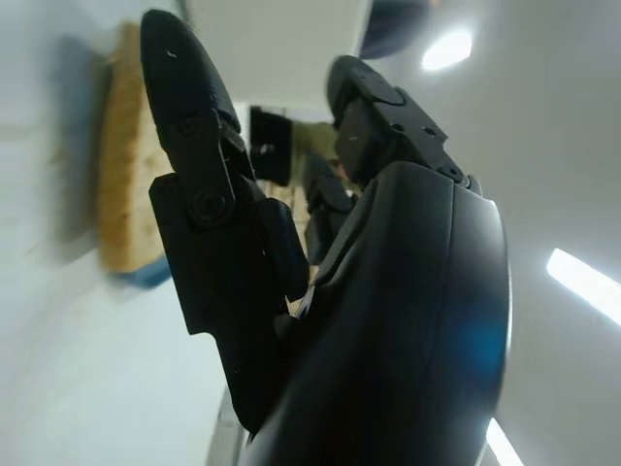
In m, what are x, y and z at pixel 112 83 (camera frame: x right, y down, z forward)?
(-0.113, -0.087, 0.173)

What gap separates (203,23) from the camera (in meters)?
0.253

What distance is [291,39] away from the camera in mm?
267

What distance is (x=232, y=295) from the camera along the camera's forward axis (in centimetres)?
7.3

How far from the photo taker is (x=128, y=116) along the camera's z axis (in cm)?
15.8

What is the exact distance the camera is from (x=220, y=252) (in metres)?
0.074

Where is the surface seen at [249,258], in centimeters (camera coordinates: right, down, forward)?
(-1.3, 0.7, 7.5)

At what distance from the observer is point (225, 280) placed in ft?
0.241

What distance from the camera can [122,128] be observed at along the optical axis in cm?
15.8

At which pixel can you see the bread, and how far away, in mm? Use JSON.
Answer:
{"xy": [121, 165], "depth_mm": 158}

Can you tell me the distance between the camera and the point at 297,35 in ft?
0.866
